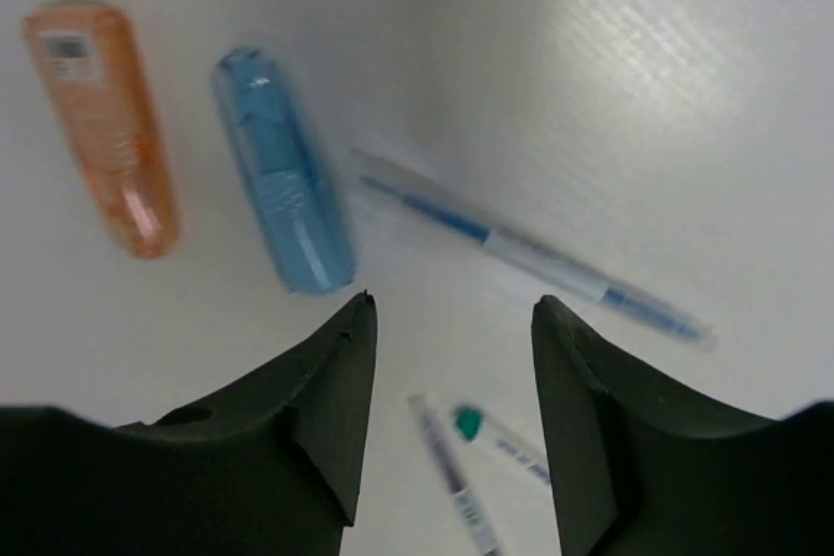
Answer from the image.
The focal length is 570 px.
**Scanning the photo from top to bottom, which of the blue highlighter seen at 285,176 or the orange highlighter seen at 81,42 would you reach last?**
the blue highlighter

**If each object's y is its pixel distance from the top edge of the image, which is farther from zero, the blue highlighter seen at 285,176 or the orange highlighter seen at 81,42?**
the blue highlighter

**Which half of the frame is the worse place to drop a tool that must not touch the orange highlighter seen at 81,42, left or right?**
left

**A curtain drawn sideways across the camera's view hides the orange highlighter seen at 81,42 sooner than the blue highlighter seen at 285,176. Was it drawn from the left or right?**
left

